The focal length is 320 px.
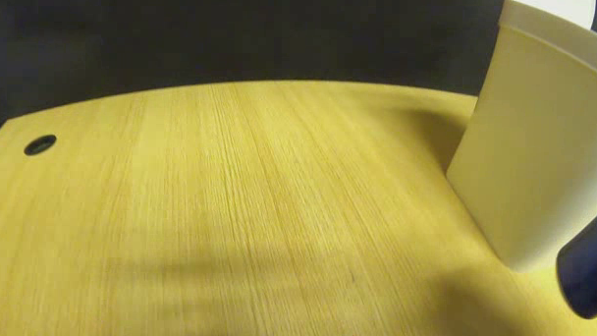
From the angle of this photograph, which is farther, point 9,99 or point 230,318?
point 9,99

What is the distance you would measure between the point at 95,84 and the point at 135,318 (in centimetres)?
37.9

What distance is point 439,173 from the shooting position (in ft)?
0.982

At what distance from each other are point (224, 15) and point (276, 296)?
1.233 ft

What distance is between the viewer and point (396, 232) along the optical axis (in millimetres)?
225

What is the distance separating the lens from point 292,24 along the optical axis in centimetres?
39.8

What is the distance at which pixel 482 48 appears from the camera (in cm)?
44.0

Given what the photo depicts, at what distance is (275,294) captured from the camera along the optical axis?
6.70 inches

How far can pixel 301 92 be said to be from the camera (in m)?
0.418

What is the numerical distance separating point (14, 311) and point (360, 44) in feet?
1.772

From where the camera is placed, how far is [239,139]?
304 millimetres

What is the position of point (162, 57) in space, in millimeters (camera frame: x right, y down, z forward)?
(-174, -179, 376)

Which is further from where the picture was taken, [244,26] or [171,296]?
[244,26]

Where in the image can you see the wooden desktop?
(219,208)

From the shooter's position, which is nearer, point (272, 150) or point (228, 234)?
point (228, 234)

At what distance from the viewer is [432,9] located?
419mm

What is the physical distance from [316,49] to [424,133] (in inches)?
8.12

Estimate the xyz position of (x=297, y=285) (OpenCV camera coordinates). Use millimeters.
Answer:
(0, 80, 177)
